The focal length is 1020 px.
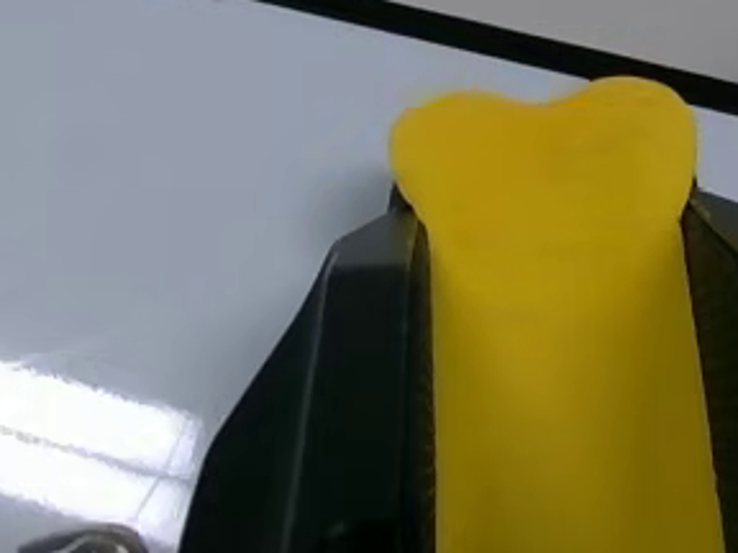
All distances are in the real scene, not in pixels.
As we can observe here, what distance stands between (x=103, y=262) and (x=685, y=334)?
3.14 inches

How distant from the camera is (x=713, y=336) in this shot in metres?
0.086

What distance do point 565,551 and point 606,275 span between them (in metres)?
0.025

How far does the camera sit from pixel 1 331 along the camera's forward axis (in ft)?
0.446

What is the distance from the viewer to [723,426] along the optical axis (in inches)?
3.31

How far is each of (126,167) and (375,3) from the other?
43mm

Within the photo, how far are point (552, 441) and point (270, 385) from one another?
0.031 metres

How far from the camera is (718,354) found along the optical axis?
8.5cm

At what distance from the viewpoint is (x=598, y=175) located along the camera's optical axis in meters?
0.099

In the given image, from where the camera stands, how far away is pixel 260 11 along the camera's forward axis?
15.0cm

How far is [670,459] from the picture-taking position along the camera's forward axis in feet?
0.297

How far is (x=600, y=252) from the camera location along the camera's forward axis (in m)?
0.096

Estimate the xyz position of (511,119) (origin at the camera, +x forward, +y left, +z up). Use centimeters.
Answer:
(10.3, -1.5, 1.6)

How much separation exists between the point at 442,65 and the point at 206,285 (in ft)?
0.150

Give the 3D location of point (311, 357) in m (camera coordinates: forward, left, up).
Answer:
(0.075, 0.004, -0.006)

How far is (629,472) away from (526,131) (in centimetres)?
3.5

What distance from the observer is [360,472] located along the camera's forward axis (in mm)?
65

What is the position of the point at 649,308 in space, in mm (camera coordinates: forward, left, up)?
(93, -26, -3)
